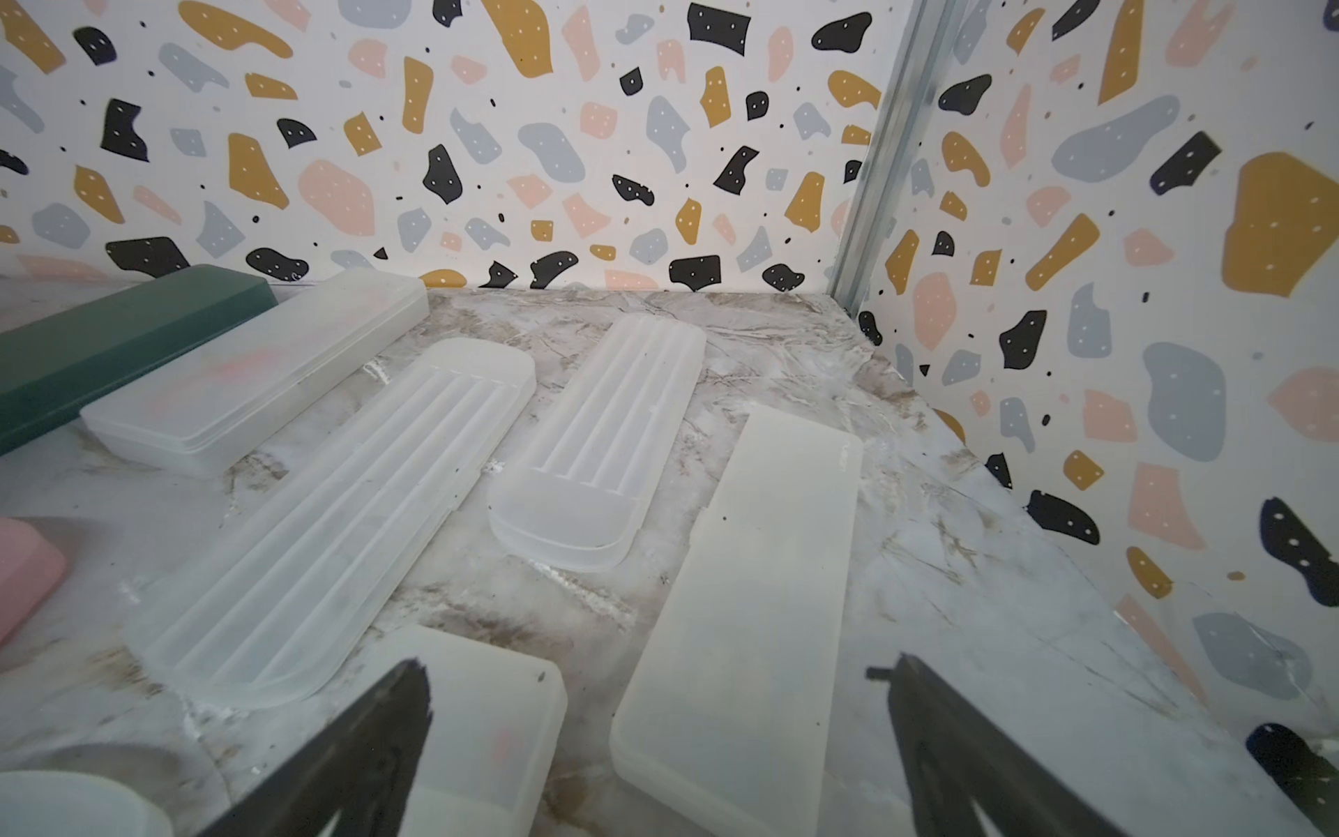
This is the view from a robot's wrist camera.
Operator: Does the frosted case at 569,498 fit in 0.033m of space side to side? Answer yes or no.
Robot: no
Operator: In this image, which is closer: the green case at 127,341 or the frosted case at 569,498?
Robot: frosted case
Operator: What is the direct line distance between the frosted case at 569,498 and the green case at 127,341? (in meters)
Robot: 0.302
